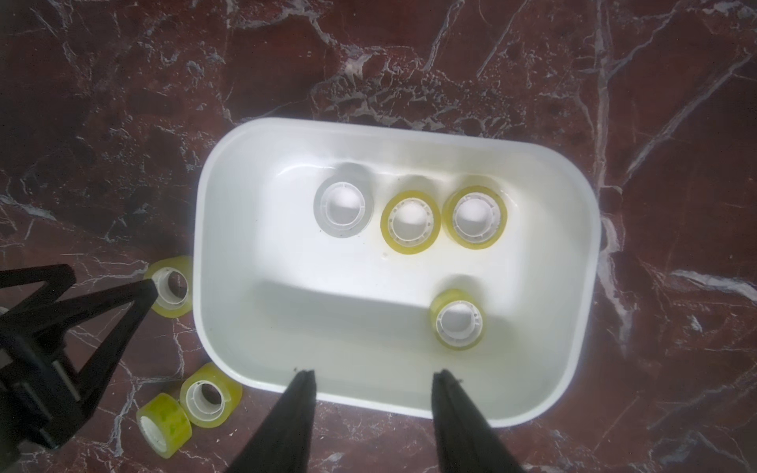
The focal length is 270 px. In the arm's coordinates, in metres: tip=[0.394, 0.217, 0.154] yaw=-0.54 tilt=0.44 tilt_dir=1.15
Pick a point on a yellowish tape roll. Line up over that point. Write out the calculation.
Yellowish tape roll: pixel (172, 306)
Where the gripper would land: (382, 290)
Offset right in the picture ≈ -0.182 m
Offset up in the picture ≈ -0.015 m
Picture right, in the arm's axes = (cos(yaw), sin(yaw)) = (cos(-0.54), sin(-0.54)) = (0.858, -0.514)
Picture up, in the arm's axes = (-sin(yaw), cos(yaw)) = (0.514, 0.858)
Move = offset right × picture right + offset up × picture up = -0.182 × (0.858, -0.514) + (-0.015) × (0.514, 0.858) = (-0.164, 0.081) m
New position = tip + move = (0.394, 0.217) + (-0.164, 0.081) = (0.230, 0.298) m
Distance to move = √((-0.164)² + 0.081²) = 0.183 m
Lined up already (within 0.02 m)? 0.183 ≥ 0.02, so no
